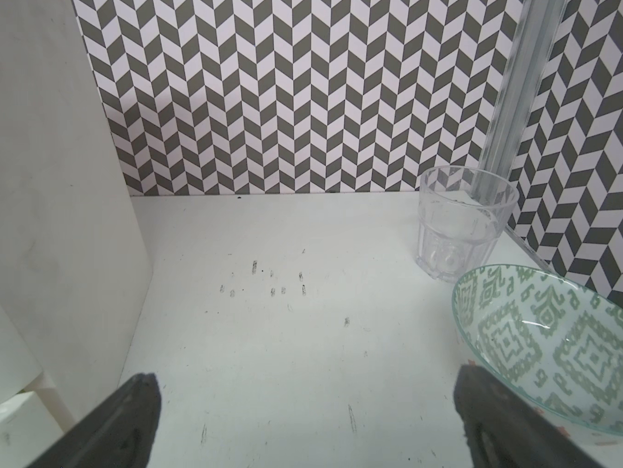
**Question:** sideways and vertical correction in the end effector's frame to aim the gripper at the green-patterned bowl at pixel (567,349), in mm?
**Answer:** right: 201 millimetres / down: 100 millimetres

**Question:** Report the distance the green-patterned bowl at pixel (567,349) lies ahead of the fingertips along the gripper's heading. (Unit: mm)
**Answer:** approx. 93 millimetres

